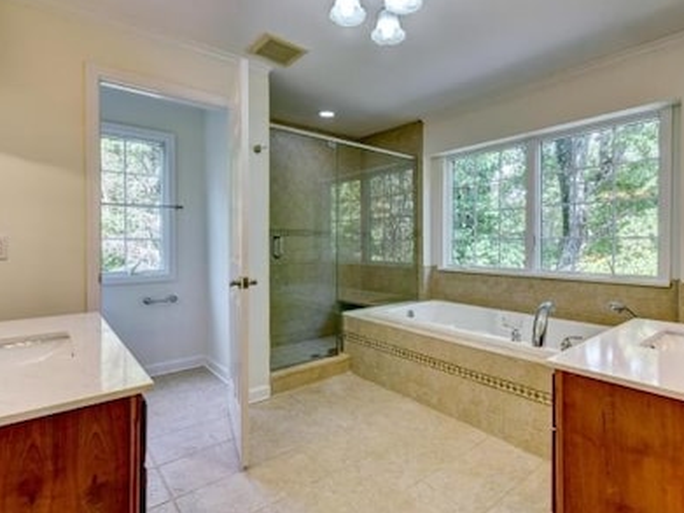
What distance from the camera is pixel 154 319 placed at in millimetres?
3397

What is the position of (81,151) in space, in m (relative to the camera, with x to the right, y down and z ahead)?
(-1.31, -0.53, 2.16)

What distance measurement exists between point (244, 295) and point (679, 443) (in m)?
1.67

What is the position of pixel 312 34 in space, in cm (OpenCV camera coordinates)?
(-16, -123, 229)

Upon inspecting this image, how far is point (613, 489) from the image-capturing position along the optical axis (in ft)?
3.93

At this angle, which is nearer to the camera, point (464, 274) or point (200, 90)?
point (200, 90)

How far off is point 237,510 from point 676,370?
5.50 feet

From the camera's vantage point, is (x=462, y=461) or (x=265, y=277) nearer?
(x=462, y=461)

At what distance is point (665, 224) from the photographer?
2379 mm

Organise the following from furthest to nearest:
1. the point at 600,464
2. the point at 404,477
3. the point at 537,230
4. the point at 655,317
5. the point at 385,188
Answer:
the point at 385,188 → the point at 537,230 → the point at 655,317 → the point at 404,477 → the point at 600,464

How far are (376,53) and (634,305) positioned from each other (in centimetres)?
221

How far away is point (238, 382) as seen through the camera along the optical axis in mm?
2071

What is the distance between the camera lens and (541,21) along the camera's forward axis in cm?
210

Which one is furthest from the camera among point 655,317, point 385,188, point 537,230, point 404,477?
point 385,188

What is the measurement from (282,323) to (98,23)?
2269 mm

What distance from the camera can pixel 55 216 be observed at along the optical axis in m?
2.10

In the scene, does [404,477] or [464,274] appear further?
[464,274]

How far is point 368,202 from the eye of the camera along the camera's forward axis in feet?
13.1

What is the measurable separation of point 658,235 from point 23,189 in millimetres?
3419

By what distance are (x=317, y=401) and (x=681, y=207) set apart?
247 centimetres

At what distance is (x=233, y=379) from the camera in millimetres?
2267

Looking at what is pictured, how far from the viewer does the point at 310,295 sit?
366cm

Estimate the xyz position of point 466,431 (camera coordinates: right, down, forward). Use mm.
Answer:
(709, 992, 2378)
